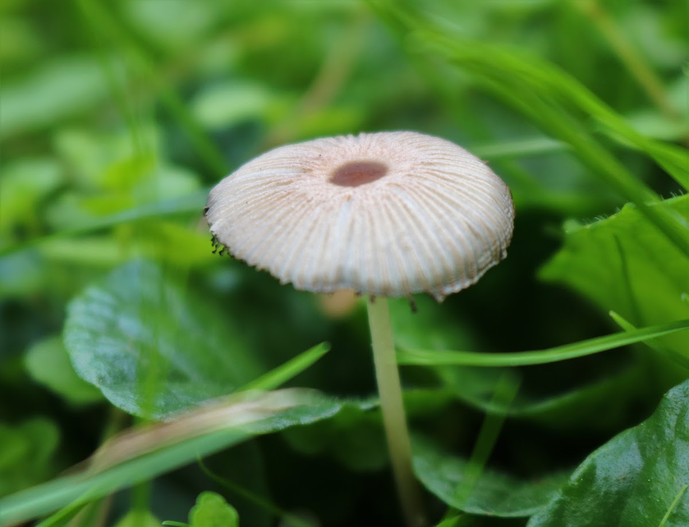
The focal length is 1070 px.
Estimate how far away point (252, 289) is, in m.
0.12
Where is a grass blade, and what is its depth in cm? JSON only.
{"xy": [287, 369], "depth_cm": 8.3}
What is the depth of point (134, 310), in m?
0.10
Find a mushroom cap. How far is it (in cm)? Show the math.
Location: (366, 214)
Endpoints: (205, 210), (513, 219)
Size in the image = sqrt((513 - 205)^2 + (219 - 210)^2) = 308 px
True size ≈ 2.4 cm
Depth = focal length * true size / size in the image = 1070 * 2.4 / 308 = 8.3 cm
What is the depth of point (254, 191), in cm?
8.7
